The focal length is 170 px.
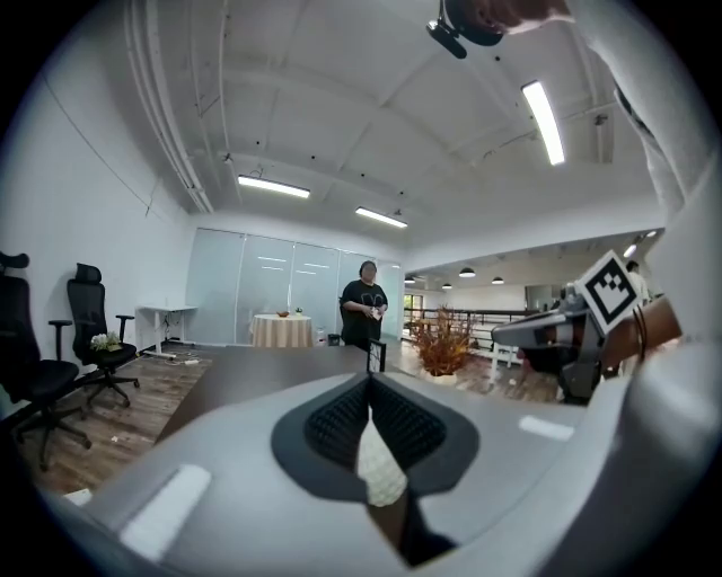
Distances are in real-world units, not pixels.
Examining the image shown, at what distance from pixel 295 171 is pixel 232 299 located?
2.845 m

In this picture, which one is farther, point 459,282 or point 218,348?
point 459,282

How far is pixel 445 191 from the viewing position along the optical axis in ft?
11.306

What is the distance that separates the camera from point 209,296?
2635 millimetres

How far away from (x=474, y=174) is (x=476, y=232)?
1.270m

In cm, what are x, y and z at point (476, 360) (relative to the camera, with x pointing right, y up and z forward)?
(214.4, -138.4, 275.1)

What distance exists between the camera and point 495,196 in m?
2.863

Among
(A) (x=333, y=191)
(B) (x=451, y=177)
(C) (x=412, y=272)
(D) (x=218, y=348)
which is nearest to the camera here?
(D) (x=218, y=348)

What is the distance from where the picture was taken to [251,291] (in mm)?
3057

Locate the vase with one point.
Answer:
(381, 467)

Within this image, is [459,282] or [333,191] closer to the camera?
[333,191]

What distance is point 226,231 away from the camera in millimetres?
2833

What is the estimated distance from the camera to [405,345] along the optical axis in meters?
4.092

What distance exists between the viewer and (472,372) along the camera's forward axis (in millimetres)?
2229

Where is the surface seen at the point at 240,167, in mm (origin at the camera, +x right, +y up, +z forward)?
(-2468, 2421, 2534)

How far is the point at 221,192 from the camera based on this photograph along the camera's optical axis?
2746 millimetres

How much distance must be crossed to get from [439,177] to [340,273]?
9.954 feet

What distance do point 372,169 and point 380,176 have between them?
0.256 m
